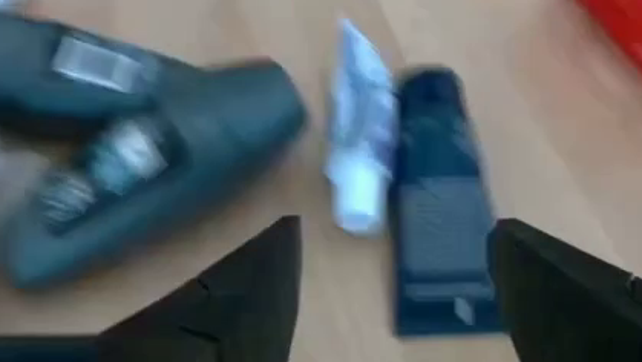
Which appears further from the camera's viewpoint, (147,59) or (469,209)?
(147,59)

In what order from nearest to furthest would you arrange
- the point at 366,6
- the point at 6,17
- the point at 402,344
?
the point at 402,344 < the point at 6,17 < the point at 366,6

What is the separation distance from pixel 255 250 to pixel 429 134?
11.5 cm

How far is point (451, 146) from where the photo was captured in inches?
7.20

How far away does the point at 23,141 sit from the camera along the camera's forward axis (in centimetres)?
20.3

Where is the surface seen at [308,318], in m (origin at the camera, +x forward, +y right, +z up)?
(0.170, -0.004, -0.046)

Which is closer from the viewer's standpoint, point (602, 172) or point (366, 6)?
point (602, 172)

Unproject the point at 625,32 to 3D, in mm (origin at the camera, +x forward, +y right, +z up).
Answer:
(242, 156, 76)

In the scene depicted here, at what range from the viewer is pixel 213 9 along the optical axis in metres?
0.257

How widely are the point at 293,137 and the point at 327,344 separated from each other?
0.237ft

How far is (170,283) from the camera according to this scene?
0.174 metres

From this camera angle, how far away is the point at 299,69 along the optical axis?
23.5 centimetres

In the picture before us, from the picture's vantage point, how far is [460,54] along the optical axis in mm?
247

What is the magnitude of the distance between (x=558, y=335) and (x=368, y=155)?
11.0 cm

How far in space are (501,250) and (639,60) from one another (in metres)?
0.202

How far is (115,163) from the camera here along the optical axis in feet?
0.523

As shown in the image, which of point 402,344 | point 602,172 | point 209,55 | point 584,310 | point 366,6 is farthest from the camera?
point 366,6

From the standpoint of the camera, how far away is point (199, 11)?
0.255 m

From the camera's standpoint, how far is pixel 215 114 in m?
0.166

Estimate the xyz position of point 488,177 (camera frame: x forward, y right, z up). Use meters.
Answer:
(0.206, 0.070, 0.002)

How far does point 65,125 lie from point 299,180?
0.300 ft

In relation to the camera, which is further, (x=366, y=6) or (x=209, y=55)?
(x=366, y=6)

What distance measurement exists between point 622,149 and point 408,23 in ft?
0.397
